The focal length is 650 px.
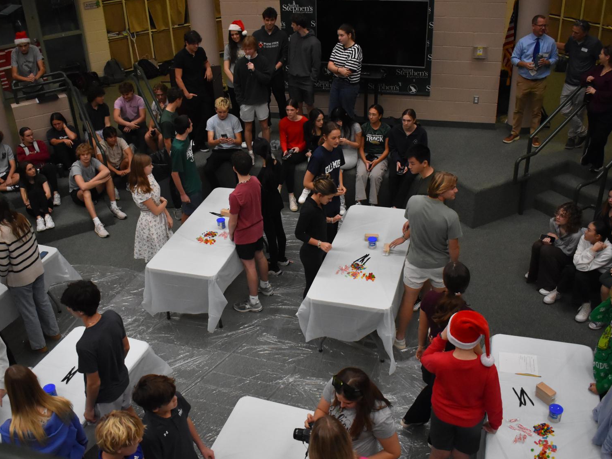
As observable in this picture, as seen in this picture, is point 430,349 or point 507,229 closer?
point 430,349

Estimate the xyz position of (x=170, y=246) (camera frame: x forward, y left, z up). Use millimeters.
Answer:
(5992, 1257, -158)

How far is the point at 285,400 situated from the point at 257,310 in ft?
3.84

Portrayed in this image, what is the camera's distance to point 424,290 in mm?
5440

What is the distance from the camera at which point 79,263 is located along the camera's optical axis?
705cm

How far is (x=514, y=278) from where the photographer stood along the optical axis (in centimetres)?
650

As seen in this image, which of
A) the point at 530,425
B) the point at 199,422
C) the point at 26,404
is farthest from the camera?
the point at 199,422

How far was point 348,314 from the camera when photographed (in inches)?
203

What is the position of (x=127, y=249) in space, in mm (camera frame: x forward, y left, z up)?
(7260, 2004, -220)

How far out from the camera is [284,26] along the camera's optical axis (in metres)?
9.25

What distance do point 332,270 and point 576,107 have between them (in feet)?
13.2

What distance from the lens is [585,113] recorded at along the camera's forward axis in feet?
27.9

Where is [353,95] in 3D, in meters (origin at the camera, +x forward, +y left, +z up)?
(8.23, -0.59, 1.68)

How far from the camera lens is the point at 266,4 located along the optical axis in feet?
30.3

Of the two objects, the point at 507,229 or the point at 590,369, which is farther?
the point at 507,229

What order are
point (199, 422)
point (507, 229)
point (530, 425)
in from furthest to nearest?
point (507, 229) > point (199, 422) > point (530, 425)

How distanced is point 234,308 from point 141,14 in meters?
9.06

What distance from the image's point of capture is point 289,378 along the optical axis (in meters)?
5.27

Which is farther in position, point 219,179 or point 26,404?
point 219,179

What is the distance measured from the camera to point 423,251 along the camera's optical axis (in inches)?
197

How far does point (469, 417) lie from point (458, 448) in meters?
0.29

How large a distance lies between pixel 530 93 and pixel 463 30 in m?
1.22

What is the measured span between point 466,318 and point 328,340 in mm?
2369
